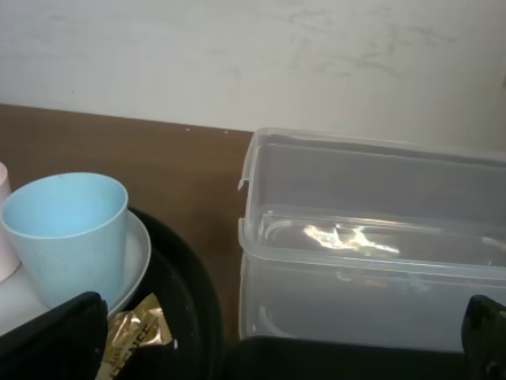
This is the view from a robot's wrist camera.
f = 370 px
Suppose a toy car drives from the blue cup straight to the photo's left side. Does it have to cross the middle of the photo? -> no
If a hand at the photo's centre retreats from the blue cup, does it go right or left? -> right
